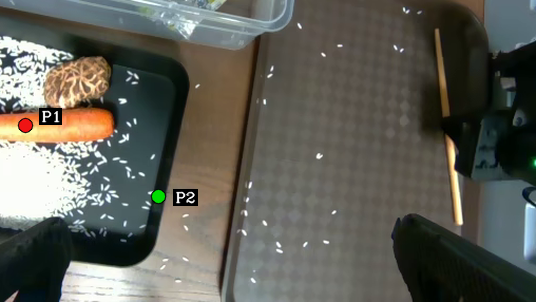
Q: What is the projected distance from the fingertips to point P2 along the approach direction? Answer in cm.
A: Around 18.8 centimeters forward.
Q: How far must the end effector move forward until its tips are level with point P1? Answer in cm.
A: Approximately 18.8 centimeters.
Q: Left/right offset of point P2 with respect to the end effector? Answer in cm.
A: Best guess: 7.2 centimeters left.
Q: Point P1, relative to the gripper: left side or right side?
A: Left for point P1.
